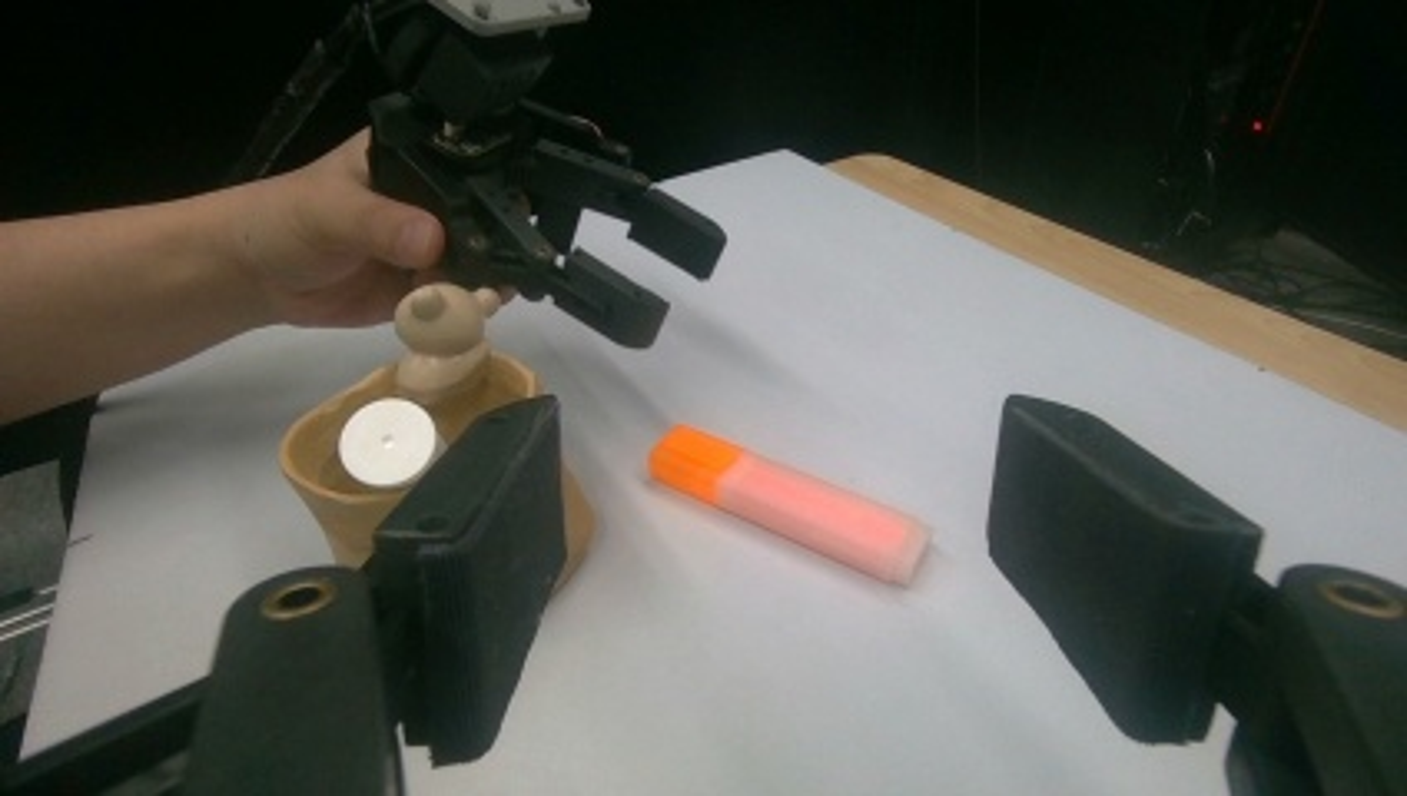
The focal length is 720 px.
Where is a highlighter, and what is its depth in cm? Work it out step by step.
Pixel: (827, 519)
Endpoints: (658, 445), (920, 558)
Apparent span = sqrt((920 - 658)**2 + (558 - 445)**2) = 285 px
Physical span ~ 11.1 cm
Depth = focal length * physical span / apparent span = 720 * 11.1 / 285 = 28.0 cm
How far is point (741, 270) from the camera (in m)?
0.452
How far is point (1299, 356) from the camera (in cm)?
38.1
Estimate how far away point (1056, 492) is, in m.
0.085
